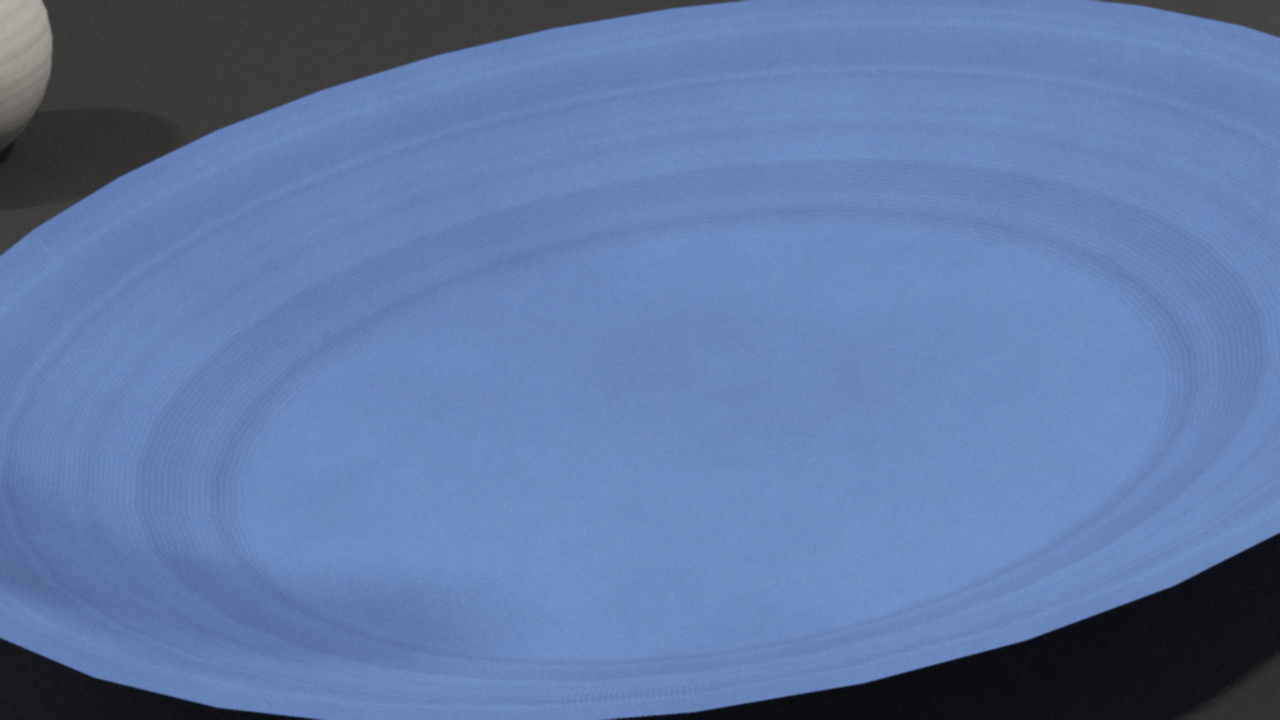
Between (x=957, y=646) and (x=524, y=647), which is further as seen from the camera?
(x=524, y=647)

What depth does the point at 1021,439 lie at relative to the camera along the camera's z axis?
0.585 meters

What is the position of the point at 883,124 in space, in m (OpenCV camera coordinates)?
(0.038, -0.036, 0.671)

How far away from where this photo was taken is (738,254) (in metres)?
0.654

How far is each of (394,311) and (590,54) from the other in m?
0.065

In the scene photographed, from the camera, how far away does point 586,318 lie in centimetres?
64.1

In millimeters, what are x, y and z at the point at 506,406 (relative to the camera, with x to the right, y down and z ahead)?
(-19, 7, 618)

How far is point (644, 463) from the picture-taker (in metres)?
0.595

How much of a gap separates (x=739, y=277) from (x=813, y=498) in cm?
7.5

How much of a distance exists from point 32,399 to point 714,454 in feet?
0.323

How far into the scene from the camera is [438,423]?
61.6 cm

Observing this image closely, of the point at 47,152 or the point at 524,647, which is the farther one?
the point at 47,152

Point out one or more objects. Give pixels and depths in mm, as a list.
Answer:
- plate [655, 363]: 623 mm

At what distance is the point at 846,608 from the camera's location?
550mm

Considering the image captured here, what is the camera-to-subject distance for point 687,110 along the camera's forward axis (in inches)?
26.82

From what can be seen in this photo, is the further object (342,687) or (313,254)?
(313,254)

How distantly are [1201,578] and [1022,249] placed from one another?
10.0 cm

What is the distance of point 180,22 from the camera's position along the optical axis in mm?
793
